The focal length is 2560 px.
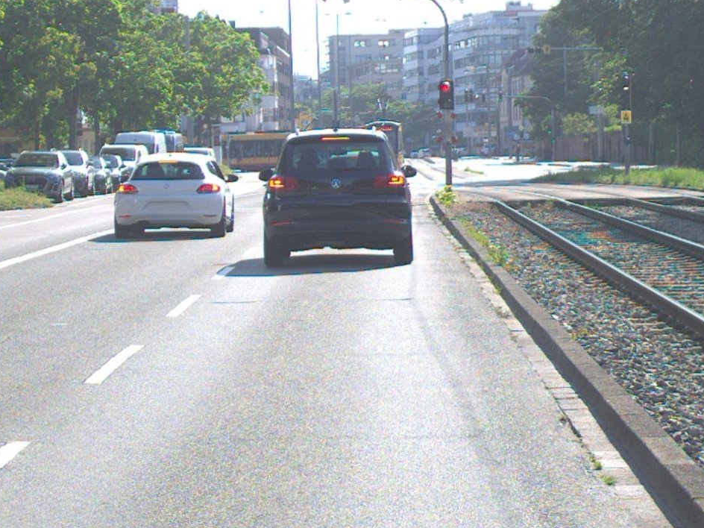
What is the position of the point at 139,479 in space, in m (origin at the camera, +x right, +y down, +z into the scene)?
(-0.92, 0.93, 11.12)

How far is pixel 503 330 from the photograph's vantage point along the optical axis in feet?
62.9

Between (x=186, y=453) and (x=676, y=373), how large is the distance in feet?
13.1

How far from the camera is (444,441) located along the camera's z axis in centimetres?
1235

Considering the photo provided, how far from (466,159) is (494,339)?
1863 inches

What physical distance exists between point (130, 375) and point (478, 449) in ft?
14.1

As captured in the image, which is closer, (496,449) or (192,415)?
(496,449)

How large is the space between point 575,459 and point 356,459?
1005 millimetres

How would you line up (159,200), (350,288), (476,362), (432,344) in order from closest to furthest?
(476,362) → (432,344) → (350,288) → (159,200)

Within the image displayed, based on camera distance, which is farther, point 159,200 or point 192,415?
point 159,200

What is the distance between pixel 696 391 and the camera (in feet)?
46.5

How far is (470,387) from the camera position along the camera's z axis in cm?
1473

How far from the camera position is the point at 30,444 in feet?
40.7

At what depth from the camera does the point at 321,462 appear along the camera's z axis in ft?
38.3

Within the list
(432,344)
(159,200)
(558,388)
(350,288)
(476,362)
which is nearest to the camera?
(558,388)

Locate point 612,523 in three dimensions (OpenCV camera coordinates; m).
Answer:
(1.00, 0.99, 9.82)

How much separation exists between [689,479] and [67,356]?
24.4 feet

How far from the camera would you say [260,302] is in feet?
72.8

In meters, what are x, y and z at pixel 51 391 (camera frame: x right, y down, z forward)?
(-1.74, 0.74, 14.82)

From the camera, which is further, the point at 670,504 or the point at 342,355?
the point at 342,355

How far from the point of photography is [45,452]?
474 inches

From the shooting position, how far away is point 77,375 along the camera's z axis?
15846mm

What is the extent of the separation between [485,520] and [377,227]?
20.5m
